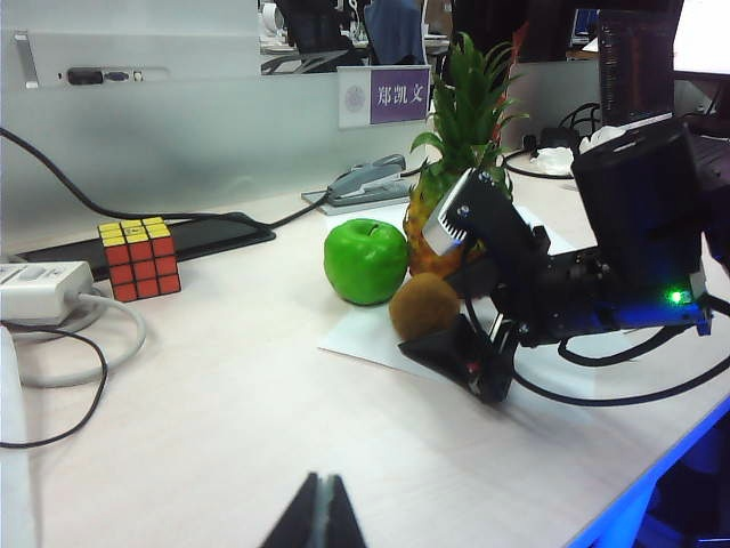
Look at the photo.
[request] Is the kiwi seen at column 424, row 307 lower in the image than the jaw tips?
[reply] No
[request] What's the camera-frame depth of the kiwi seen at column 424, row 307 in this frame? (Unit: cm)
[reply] 40.3 cm
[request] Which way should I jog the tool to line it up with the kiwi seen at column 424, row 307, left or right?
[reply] Right
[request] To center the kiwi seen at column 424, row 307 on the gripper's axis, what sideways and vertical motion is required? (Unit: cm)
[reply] Right: 4.6 cm; down: 13.8 cm
